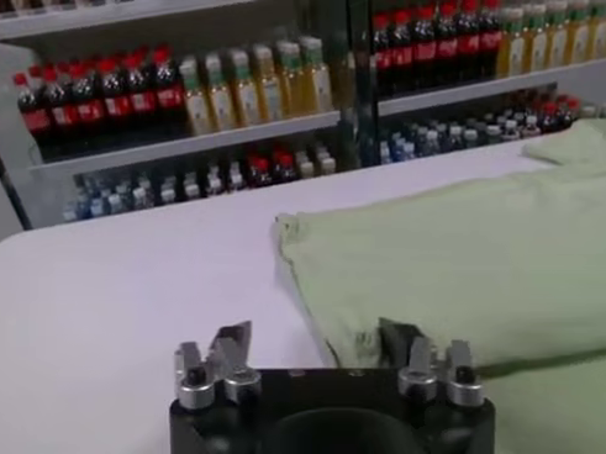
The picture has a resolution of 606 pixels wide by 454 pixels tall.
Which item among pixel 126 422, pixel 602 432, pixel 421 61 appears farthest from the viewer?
pixel 421 61

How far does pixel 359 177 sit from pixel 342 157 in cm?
79.2

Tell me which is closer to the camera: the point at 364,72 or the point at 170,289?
the point at 170,289

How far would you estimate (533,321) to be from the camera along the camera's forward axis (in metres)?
0.257

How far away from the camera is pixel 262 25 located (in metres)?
1.374

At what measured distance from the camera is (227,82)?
1165 millimetres

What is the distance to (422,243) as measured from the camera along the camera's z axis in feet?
1.184

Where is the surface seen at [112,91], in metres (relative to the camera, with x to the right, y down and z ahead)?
(-0.511, -0.363, 1.080)

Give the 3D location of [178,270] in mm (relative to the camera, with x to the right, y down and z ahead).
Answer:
(-115, 40, 372)

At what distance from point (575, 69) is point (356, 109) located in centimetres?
75.2

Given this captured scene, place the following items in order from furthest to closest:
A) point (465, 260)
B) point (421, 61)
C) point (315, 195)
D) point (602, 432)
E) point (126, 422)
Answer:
point (421, 61) → point (315, 195) → point (465, 260) → point (126, 422) → point (602, 432)

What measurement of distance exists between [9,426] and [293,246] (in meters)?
0.242

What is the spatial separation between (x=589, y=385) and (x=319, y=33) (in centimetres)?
123.3

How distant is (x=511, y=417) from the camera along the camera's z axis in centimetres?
20.5

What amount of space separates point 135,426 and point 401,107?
118.4 centimetres

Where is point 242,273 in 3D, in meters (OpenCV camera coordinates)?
(-0.054, 0.041, 0.358)

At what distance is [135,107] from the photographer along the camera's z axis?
110.5 centimetres

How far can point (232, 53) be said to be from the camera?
1.170m

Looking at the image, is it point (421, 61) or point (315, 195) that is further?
point (421, 61)

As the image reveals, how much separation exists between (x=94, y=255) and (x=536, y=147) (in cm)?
54.0

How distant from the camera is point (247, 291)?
13.09 inches

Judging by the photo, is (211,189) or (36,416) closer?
(36,416)

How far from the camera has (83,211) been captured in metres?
1.212
